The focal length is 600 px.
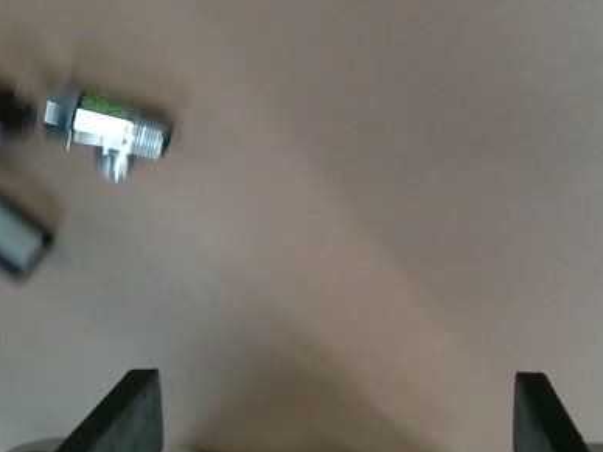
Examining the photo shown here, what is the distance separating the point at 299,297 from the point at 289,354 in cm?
6.8

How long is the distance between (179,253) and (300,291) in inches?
3.15

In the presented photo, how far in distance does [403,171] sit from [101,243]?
0.21m

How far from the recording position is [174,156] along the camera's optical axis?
336 millimetres

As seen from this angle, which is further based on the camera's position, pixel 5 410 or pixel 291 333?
pixel 5 410

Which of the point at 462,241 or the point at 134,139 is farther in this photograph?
the point at 462,241

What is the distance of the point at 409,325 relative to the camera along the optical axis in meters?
0.39

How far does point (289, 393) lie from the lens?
0.49 m

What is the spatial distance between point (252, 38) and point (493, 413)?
1.081 feet

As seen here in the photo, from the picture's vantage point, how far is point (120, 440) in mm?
138

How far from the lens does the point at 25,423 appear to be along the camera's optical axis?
2.060 feet

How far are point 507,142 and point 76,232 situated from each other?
0.27m

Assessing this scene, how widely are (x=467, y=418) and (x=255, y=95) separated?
0.30 meters

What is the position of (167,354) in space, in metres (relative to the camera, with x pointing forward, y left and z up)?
(0.483, 0.101, -0.097)

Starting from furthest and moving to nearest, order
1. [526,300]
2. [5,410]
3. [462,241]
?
[5,410] > [526,300] > [462,241]

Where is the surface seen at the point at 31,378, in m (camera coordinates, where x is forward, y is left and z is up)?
(0.559, 0.229, -0.129)

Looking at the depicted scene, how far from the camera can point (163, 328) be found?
1.503 feet

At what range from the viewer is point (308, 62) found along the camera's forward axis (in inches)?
10.85

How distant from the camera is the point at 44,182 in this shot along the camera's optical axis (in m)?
0.38

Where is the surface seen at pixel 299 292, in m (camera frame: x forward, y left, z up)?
(0.395, 0.001, -0.042)

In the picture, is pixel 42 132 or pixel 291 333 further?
pixel 291 333

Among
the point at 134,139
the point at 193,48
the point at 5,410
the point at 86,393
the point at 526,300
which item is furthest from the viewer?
the point at 5,410

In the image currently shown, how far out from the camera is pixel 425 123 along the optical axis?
0.28m
